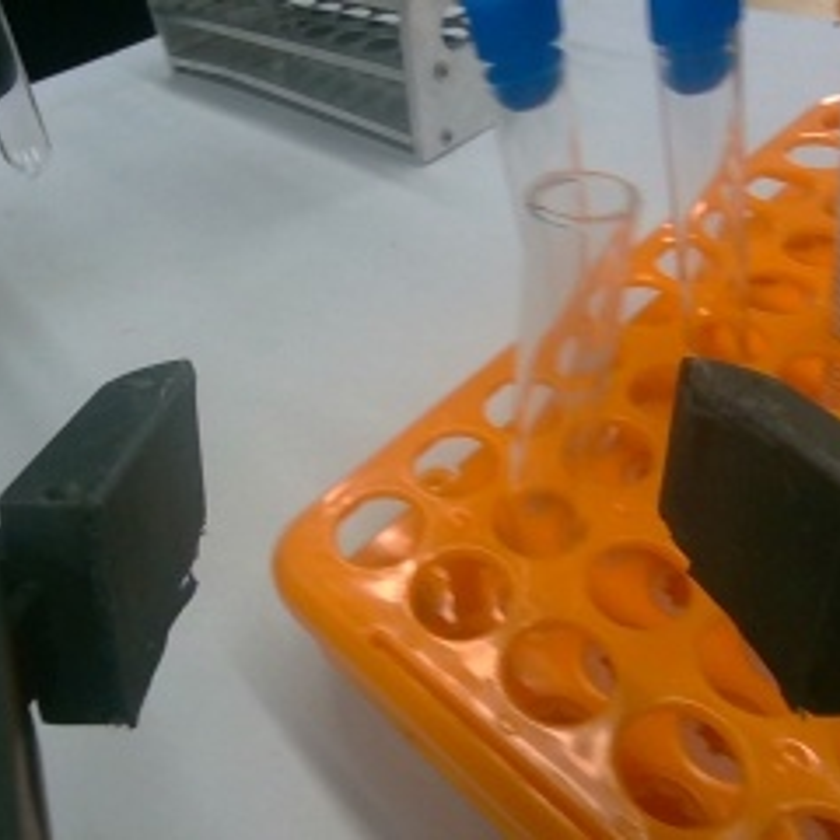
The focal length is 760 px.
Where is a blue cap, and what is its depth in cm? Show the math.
Location: (526, 61)
Opposite edges: (481, 56), (558, 51)
Apparent span = √((558 - 481)² + (56 - 51)²) = 77 px
Actual span ≈ 1.3 cm
Depth = focal length · actual span / apparent span = 760 · 1.3 / 77 = 12.8 cm
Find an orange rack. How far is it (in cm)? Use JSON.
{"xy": [537, 645], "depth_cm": 13.3}
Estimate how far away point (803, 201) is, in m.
0.209
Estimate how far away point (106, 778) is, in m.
0.176
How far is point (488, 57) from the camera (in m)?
0.131
